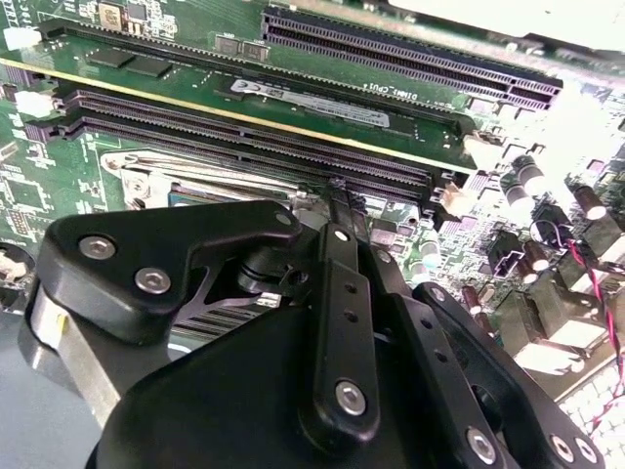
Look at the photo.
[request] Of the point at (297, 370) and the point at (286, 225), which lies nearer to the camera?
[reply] the point at (297, 370)
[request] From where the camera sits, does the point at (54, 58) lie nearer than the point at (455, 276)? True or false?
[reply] true
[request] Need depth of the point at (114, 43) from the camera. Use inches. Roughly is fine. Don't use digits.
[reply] five inches
